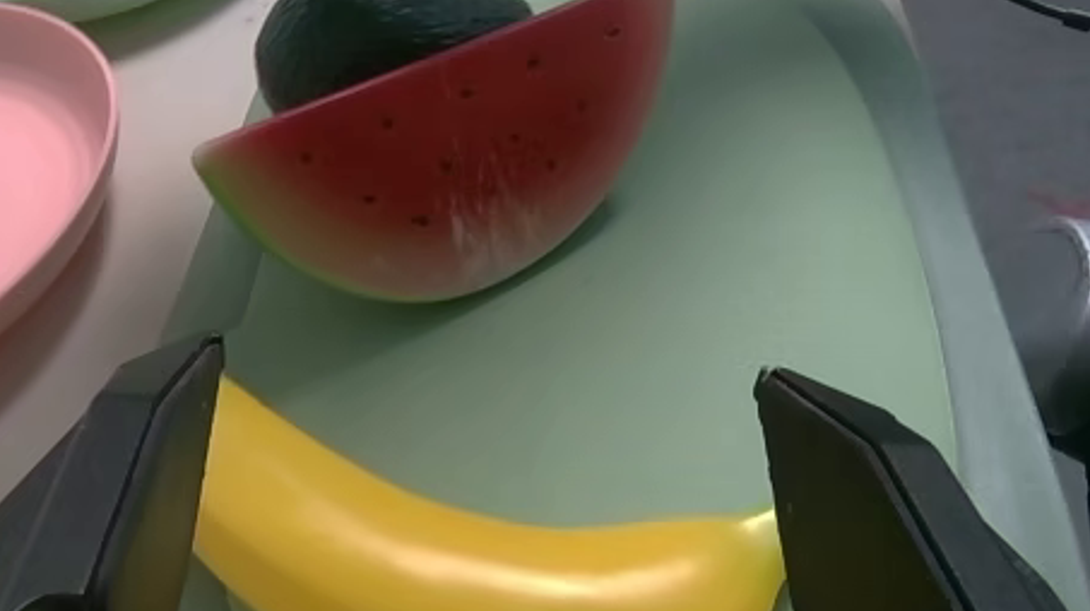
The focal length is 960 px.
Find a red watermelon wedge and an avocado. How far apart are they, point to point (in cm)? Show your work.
Red watermelon wedge: pixel (424, 184), depth ≈ 22.7 cm
Avocado: pixel (350, 22), depth ≈ 24.3 cm
Gap in the image plane ≈ 4.8 cm
Depth gap = 24.3 - 22.7 = 1.6 cm
Distance = sqrt(gap in the image plane^2 + depth gap^2) = sqrt(4.8^2 + 1.6^2) = 5.1 cm
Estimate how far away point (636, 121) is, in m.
0.245
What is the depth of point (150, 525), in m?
0.096
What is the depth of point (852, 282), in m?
0.248
